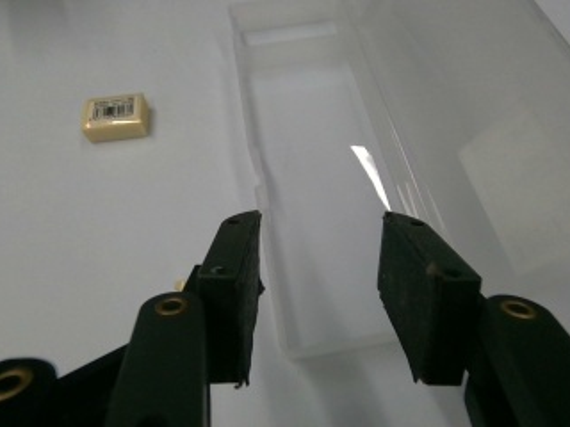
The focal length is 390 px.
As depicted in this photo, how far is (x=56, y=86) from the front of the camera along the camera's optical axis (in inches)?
9.40

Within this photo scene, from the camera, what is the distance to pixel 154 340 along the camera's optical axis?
0.060 m

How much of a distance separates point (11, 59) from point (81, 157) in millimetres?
108

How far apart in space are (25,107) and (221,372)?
0.233m

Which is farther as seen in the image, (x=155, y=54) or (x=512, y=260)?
(x=155, y=54)

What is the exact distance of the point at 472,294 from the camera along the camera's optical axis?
0.228 ft

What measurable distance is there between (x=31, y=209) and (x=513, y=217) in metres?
0.218

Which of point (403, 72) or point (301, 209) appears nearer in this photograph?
point (301, 209)

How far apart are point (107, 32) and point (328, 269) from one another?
0.223 meters

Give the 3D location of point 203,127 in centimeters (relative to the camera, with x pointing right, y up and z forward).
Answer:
(-4.5, 4.8, 21.7)

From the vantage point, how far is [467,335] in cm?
7.2

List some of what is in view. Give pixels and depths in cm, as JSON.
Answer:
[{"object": "eraser", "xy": [114, 116], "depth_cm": 20.7}, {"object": "box", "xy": [325, 168], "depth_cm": 19.9}]

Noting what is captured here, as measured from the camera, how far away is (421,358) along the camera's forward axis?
0.248ft

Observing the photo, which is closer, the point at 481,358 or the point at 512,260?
the point at 481,358

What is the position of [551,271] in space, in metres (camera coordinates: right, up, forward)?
(0.081, -0.018, 0.118)

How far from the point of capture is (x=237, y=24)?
10.22 inches

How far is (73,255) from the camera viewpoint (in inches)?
7.18

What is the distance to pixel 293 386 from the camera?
0.493ft
